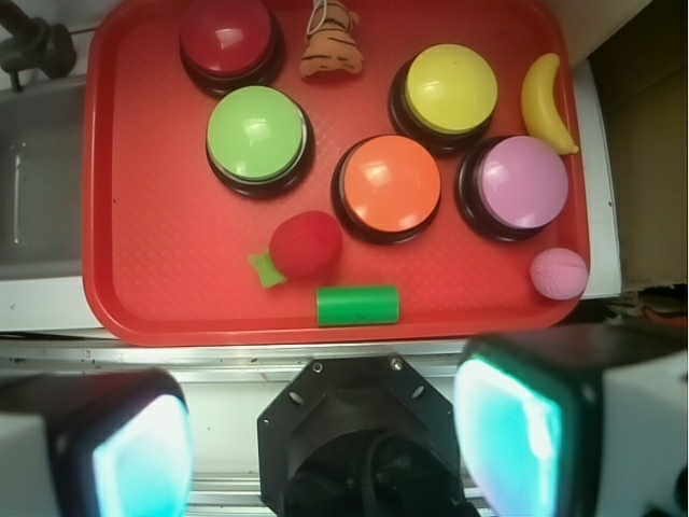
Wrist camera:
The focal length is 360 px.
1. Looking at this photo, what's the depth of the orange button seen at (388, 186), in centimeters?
About 25.4 cm.
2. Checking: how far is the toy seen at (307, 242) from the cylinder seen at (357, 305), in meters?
About 0.061 m.
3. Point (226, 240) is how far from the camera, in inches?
About 11.2 in.
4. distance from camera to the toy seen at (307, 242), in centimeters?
About 24.8 cm.
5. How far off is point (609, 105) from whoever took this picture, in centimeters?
About 30.7 cm.
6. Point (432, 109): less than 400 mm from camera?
Yes.
